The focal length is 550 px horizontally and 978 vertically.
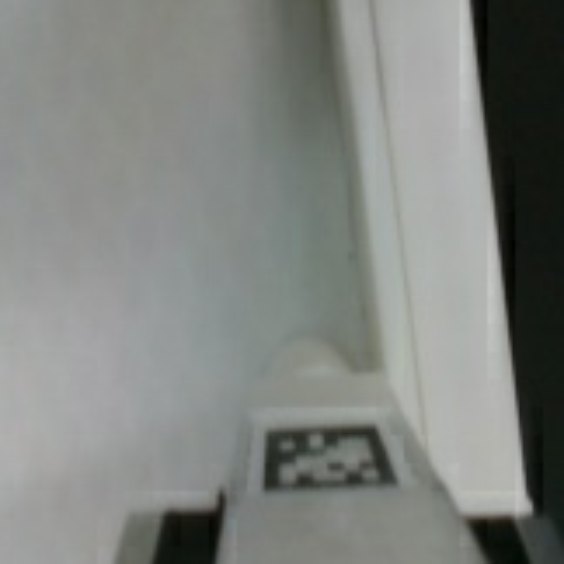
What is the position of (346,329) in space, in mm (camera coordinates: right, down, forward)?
(18, 7, 150)

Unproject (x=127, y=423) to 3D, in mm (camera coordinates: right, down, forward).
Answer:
(-42, 21, 151)

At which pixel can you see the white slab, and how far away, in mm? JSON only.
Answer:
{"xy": [113, 193], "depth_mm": 147}

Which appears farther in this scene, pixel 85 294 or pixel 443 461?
pixel 85 294

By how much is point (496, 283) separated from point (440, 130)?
0.02 meters

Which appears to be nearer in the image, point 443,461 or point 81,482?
point 443,461

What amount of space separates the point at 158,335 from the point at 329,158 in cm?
5.3

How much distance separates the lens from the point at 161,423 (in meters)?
0.15

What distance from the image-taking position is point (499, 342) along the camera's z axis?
0.12 meters

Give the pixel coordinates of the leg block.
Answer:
(329, 478)

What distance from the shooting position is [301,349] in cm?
14.6

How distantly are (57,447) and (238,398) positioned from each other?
0.05 metres

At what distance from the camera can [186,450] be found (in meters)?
0.15

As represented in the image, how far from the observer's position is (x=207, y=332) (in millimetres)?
150

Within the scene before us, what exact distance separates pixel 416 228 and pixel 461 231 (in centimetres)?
1.0

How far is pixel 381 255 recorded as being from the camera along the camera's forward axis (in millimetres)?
122

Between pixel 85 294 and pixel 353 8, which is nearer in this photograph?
pixel 353 8

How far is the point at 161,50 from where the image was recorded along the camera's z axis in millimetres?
145

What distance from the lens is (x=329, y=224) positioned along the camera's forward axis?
5.83 inches
